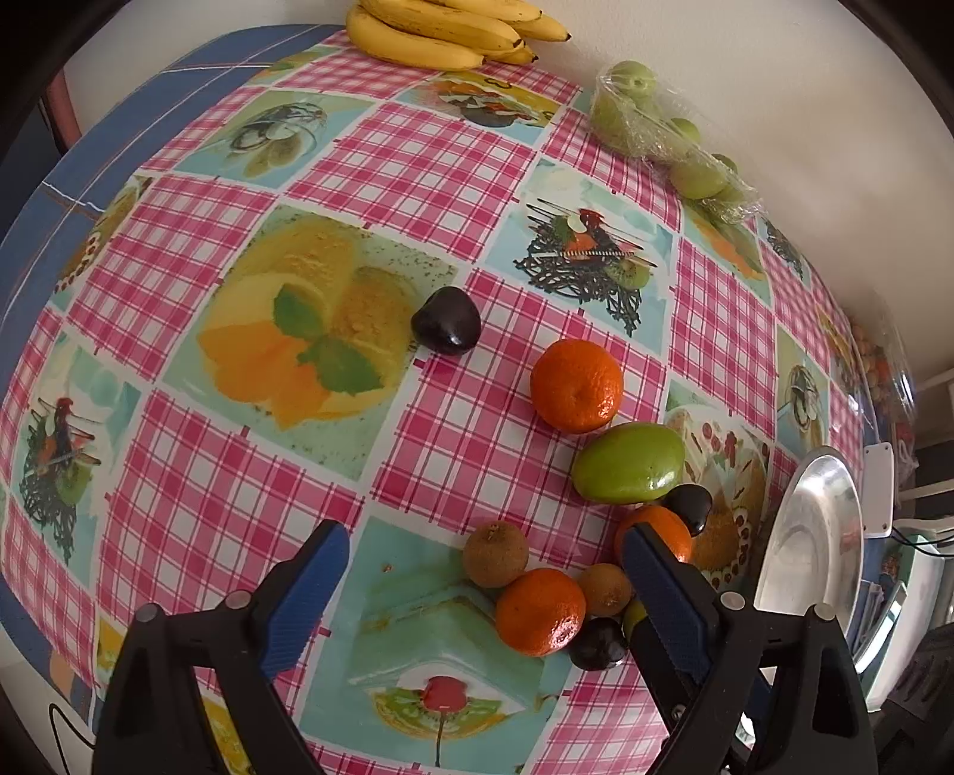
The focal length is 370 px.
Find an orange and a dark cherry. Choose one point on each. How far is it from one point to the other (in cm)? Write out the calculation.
Orange: pixel (574, 380), depth ~ 14.2 cm
Dark cherry: pixel (445, 324), depth ~ 14.7 cm
Offset in the image plane ~ 5.7 cm
Depth offset = 14.7 - 14.2 = 0.5 cm
Total distance = sqrt(offset in the image plane**2 + depth offset**2) = sqrt(5.7**2 + 0.5**2) = 5.7 cm
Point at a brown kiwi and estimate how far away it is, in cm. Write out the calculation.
Position in the image: (495, 550)
Edge pixels: (462, 554), (528, 554)
Size in pixels = 528 - 462 = 66 px
Real size ~ 2.5 cm
Distance from the camera = focal length * real size / size in pixels = 370 * 2.5 / 66 = 14.0 cm
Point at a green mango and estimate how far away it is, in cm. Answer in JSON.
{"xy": [631, 464], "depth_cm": 14.2}
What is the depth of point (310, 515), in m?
0.14
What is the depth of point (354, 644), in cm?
12.7
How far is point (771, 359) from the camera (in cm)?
23.5
